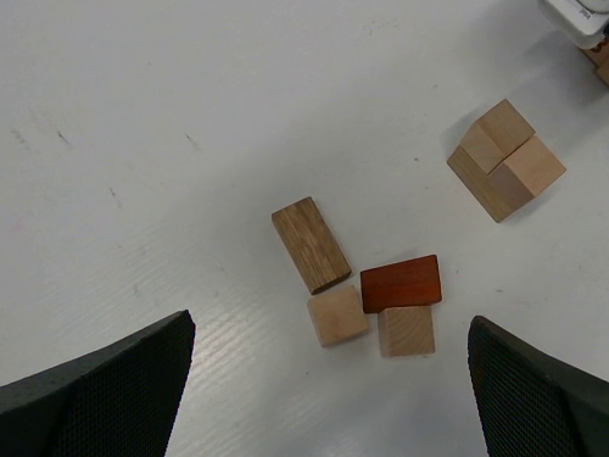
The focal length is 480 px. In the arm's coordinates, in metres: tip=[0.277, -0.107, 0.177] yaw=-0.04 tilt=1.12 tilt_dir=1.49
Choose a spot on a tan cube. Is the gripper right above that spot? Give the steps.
Tan cube: at (339, 317)
Going straight down, the gripper lands at: (315, 354)
Gap right in the picture ≈ 0.014 m
Gap up in the picture ≈ 0.022 m
Picture right, in the arm's axes = (cos(yaw), sin(yaw)) = (cos(-0.04), sin(-0.04)) = (0.999, -0.040)
Picture up, in the arm's axes = (-sin(yaw), cos(yaw)) = (0.040, 0.999)
Move = gap right × picture right + gap up × picture up = 0.014 × (0.999, -0.040) + 0.022 × (0.040, 0.999) = (0.015, 0.021) m
Target = tip + move = (0.277, -0.107) + (0.015, 0.021) = (0.292, -0.086) m
Length of the move = √(0.015² + 0.021²) = 0.026 m
Lined up (within 0.02 m)? 0.026 ≥ 0.02, so no
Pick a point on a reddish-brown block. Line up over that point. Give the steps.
Reddish-brown block: at (409, 282)
Going straight down, the gripper lands at: (315, 354)
Gap right in the picture ≈ 0.058 m
Gap up in the picture ≈ 0.045 m
Picture right, in the arm's axes = (cos(yaw), sin(yaw)) = (cos(-0.04), sin(-0.04)) = (0.999, -0.040)
Picture up, in the arm's axes = (-sin(yaw), cos(yaw)) = (0.040, 0.999)
Move = gap right × picture right + gap up × picture up = 0.058 × (0.999, -0.040) + 0.045 × (0.040, 0.999) = (0.060, 0.043) m
Target = tip + move = (0.277, -0.107) + (0.060, 0.043) = (0.337, -0.064) m
Length of the move = √(0.060² + 0.043²) = 0.074 m
Lined up already (within 0.02 m)? 0.074 ≥ 0.02, so no
